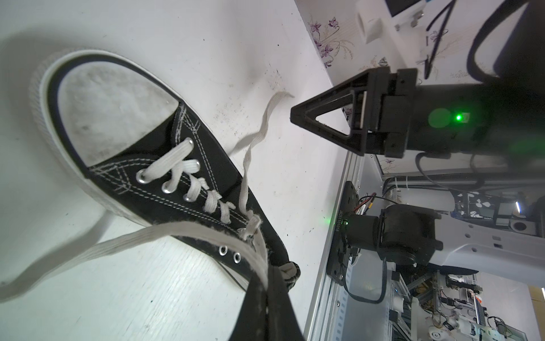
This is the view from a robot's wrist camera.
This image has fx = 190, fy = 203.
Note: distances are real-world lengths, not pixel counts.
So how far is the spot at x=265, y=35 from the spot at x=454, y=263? I get 16.7 inches.
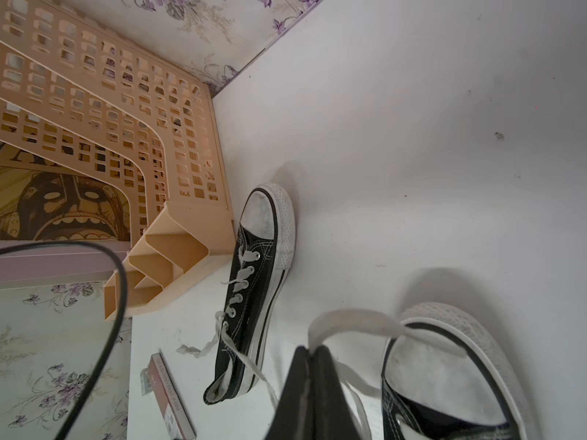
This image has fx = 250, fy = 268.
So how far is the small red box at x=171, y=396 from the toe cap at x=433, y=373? I get 19.0 inches.
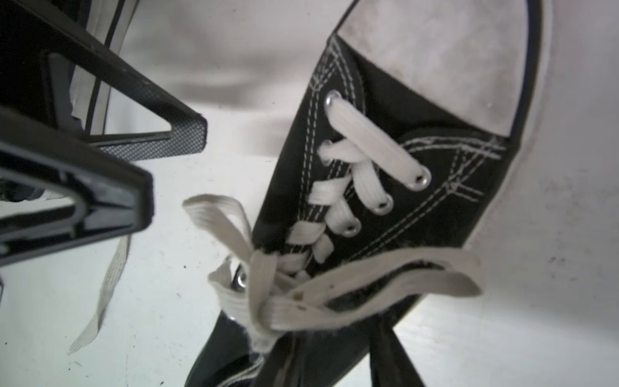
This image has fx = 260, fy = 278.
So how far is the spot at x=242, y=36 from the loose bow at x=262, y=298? I get 5.2 inches.
